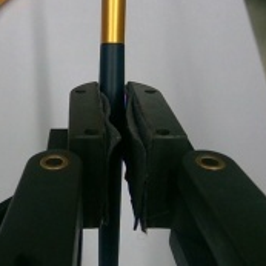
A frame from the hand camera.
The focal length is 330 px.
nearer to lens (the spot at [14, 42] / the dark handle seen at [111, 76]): dark handle seen at [111, 76]
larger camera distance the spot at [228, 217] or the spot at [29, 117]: spot at [29, 117]
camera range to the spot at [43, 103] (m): 0.196
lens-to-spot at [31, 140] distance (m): 0.188
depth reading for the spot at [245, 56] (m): 0.221
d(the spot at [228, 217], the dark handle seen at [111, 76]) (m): 0.053
